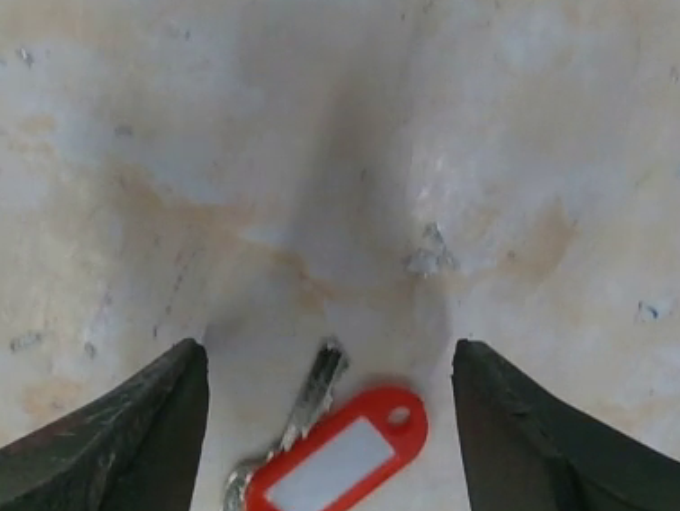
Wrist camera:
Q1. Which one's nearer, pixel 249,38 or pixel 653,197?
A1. Pixel 249,38 is the nearer one.

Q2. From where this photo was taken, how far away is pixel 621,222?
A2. I'd say 6.3 in.

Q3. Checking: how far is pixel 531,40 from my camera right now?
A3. 5.7 in, roughly.

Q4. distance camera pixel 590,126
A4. Maybe 6.0 in.

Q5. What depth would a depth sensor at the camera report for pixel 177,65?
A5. The camera is 5.3 in from pixel 177,65.

